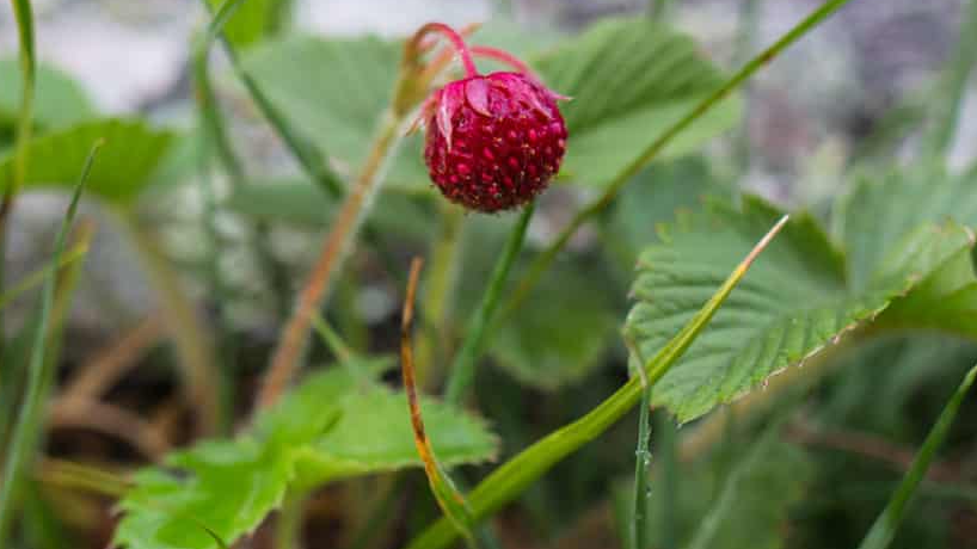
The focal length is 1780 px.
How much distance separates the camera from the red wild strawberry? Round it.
0.14m.
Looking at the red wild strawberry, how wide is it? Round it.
0.01m.
